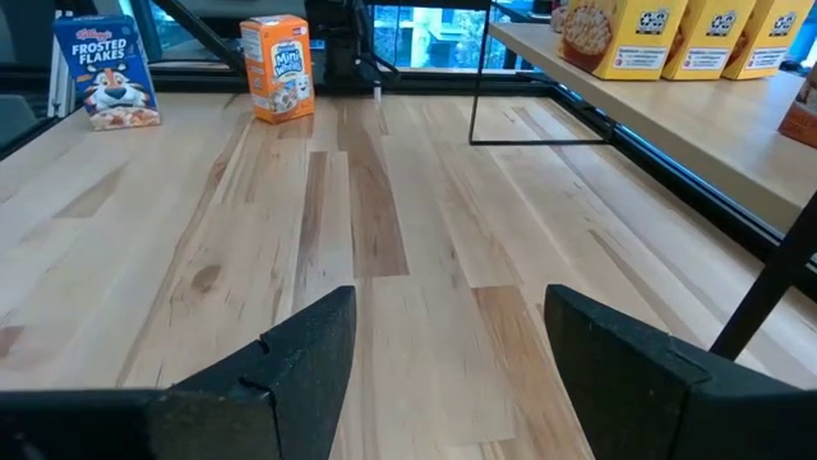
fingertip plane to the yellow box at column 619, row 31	19.2cm
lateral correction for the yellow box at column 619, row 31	Right
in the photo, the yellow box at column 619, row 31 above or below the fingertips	Above
